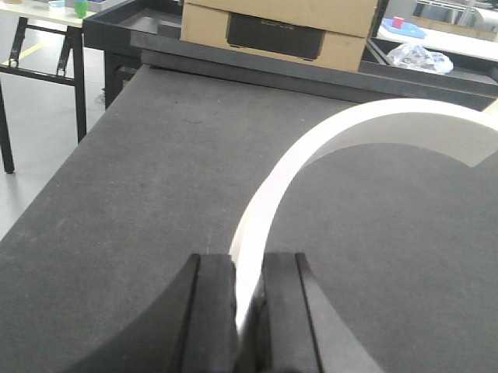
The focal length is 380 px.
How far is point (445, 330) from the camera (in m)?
0.443
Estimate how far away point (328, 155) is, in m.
0.731
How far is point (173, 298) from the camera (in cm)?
8.7
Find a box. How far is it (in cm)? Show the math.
Position in the image: (208, 26)
Edge pixels: (182, 21), (360, 56)
Size in the image = sqrt((360 - 182)^2 + (56 - 21)^2) = 181 px
Actual size ≈ 47.1 cm
Depth = focal length * actual size / size in the image = 380 * 47.1 / 181 = 98.9 cm
